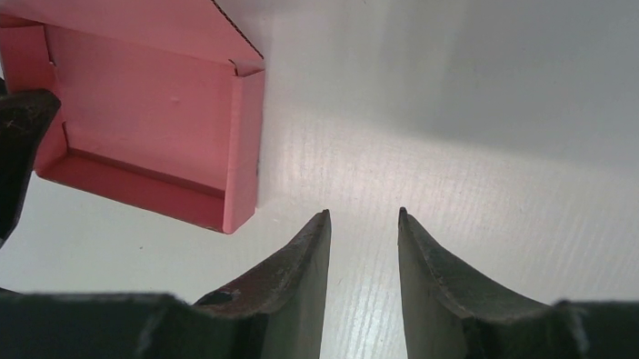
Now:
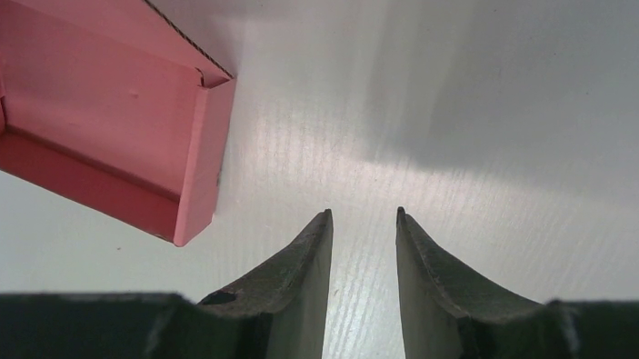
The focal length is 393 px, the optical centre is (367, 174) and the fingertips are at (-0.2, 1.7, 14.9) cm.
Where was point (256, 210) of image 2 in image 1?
[292, 202]
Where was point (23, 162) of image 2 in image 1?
[85, 178]
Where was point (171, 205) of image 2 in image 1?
[217, 201]
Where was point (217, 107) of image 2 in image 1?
[251, 97]
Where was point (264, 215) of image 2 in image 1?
[299, 206]
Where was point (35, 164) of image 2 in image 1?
[95, 178]
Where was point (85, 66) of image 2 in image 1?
[132, 81]
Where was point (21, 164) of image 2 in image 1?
[83, 180]
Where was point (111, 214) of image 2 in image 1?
[166, 213]
